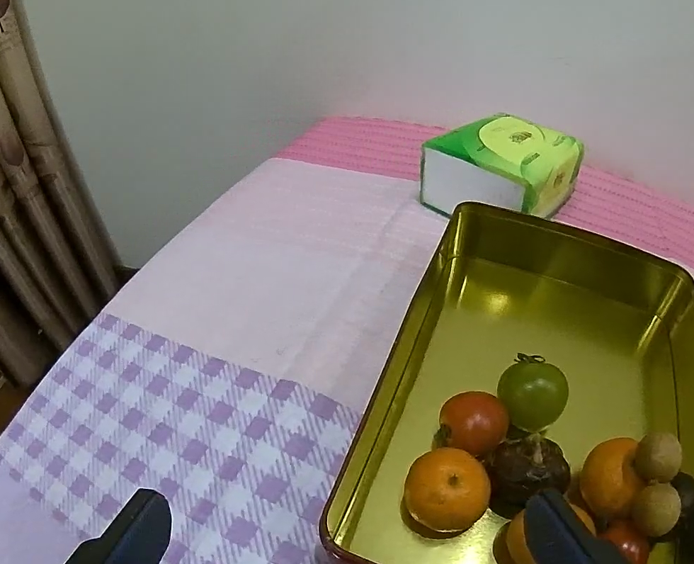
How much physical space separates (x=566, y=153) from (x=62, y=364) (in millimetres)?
431

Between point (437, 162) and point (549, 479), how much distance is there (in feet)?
0.83

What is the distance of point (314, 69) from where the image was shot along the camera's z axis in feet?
1.74

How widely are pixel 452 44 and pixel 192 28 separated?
1.221ft

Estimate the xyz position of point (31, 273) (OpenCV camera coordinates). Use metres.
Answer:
(-0.716, -0.058, 0.815)

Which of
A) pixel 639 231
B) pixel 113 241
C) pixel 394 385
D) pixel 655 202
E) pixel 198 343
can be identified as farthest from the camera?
pixel 113 241

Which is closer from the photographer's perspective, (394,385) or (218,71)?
(394,385)

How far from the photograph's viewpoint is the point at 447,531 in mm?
172

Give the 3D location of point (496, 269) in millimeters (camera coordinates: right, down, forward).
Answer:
(107, -12, 304)

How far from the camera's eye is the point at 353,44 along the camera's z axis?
489 millimetres

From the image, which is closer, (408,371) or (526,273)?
(408,371)

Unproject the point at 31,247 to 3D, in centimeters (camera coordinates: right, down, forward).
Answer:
(-70.7, -11.6, 80.5)

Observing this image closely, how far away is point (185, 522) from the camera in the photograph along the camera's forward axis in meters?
0.18

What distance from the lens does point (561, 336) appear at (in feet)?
0.84

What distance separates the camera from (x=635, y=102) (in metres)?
0.38

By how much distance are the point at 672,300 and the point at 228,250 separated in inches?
13.27

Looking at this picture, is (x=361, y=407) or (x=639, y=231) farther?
(x=639, y=231)

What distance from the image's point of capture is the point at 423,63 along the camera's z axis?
18.49 inches

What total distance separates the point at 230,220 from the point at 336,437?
0.765ft

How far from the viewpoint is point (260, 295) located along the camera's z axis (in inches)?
11.75

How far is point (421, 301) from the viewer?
0.724ft

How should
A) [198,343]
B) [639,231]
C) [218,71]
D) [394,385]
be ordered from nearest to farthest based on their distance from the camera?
1. [394,385]
2. [198,343]
3. [639,231]
4. [218,71]

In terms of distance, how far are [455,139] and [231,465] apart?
28.6 cm
